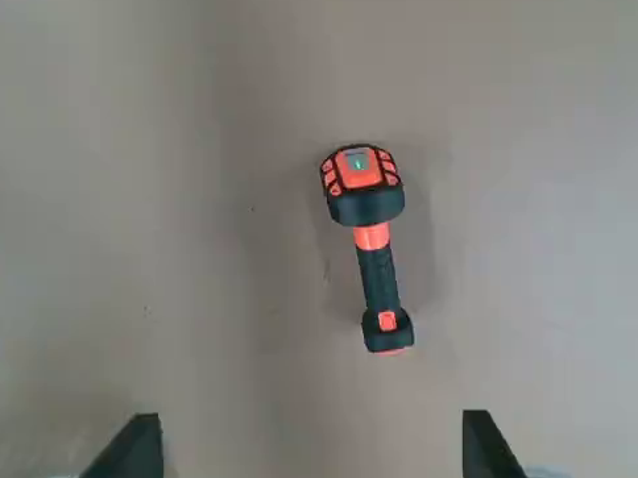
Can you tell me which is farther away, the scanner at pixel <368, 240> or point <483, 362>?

point <483, 362>

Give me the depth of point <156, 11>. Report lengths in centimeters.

49.4

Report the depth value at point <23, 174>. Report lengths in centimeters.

52.4

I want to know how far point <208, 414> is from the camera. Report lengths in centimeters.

56.2

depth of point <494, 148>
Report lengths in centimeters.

50.8

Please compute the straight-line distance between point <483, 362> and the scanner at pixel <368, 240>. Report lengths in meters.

0.211

